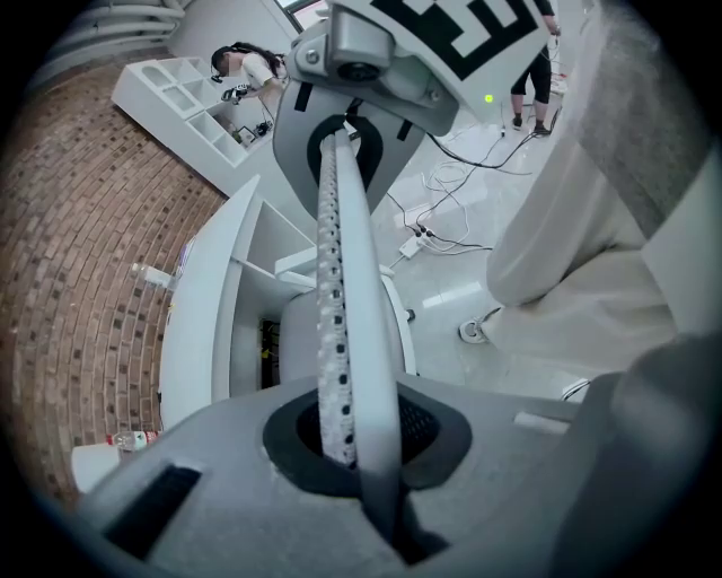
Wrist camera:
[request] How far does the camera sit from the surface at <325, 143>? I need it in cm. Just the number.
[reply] 8.4
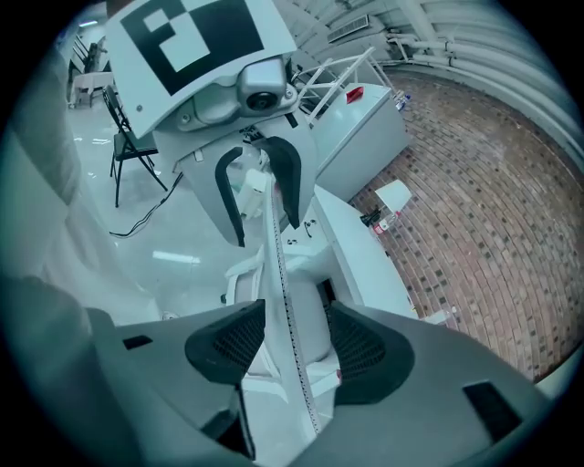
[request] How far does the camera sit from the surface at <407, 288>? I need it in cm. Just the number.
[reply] 80.6
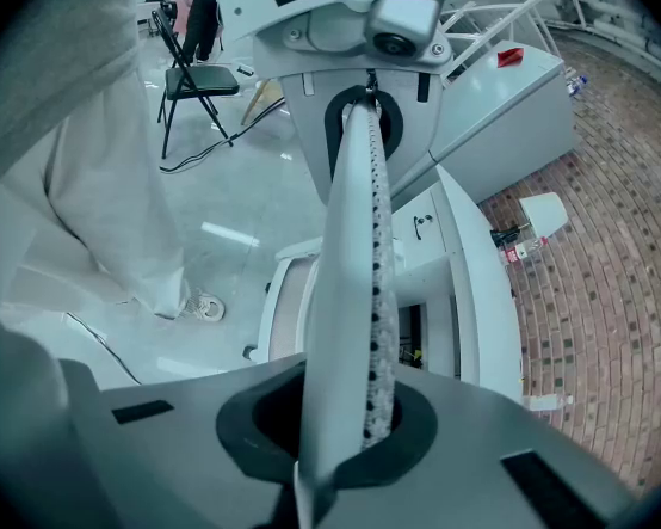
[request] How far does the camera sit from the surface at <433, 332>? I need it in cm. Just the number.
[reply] 87.6
